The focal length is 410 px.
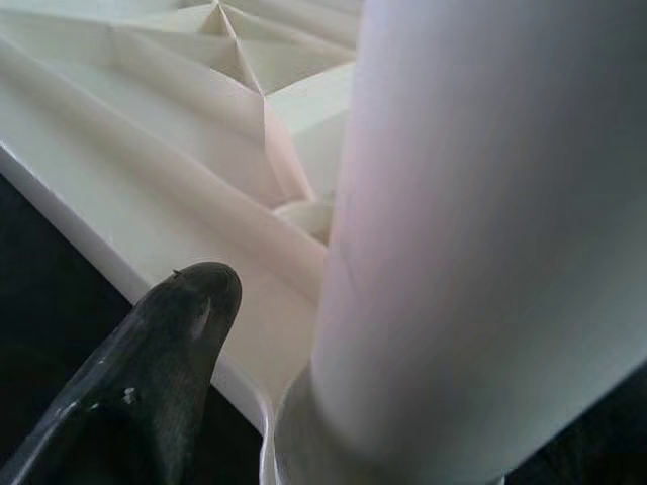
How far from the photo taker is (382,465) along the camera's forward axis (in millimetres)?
65

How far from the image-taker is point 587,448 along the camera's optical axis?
2.44 inches

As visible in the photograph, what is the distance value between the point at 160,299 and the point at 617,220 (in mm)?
68

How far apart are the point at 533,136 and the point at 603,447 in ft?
0.161

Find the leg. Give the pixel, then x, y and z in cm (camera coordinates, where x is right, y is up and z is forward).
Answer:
[486,221], at (2.1, 0.2, 5.1)

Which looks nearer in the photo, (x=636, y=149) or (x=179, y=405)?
(x=636, y=149)

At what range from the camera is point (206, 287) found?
0.078m

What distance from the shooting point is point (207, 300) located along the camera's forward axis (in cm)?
7.6

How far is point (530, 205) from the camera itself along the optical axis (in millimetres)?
48

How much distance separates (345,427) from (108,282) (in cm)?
12.5

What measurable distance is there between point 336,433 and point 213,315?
0.030m

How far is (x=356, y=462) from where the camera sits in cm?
6.7

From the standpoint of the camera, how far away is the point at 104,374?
0.190 ft

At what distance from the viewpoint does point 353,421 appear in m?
0.065

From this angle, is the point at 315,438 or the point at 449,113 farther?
the point at 315,438

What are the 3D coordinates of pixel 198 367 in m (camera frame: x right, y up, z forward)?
(-0.021, -0.022, 0.068)

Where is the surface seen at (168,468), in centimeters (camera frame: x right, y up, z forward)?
(-2.3, -3.4, 6.0)
